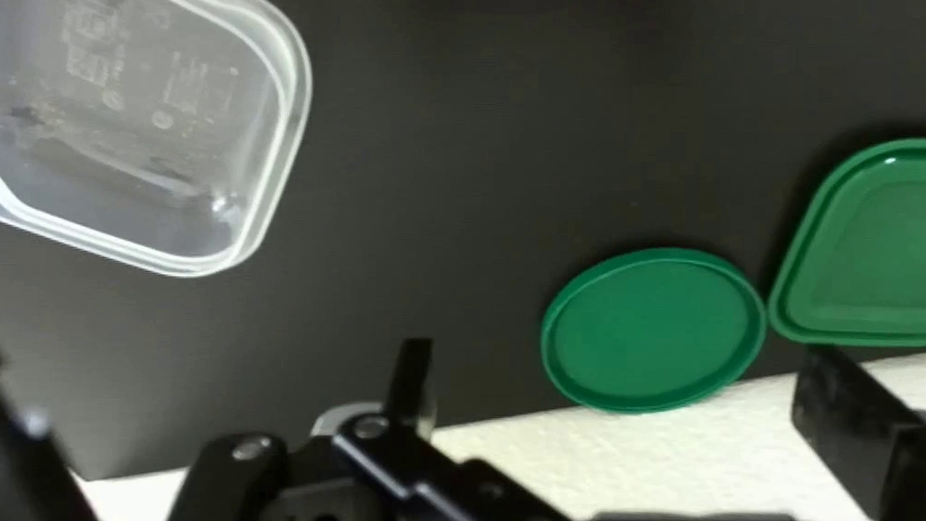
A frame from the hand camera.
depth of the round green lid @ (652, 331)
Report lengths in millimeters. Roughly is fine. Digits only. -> 271
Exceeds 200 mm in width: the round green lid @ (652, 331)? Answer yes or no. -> No
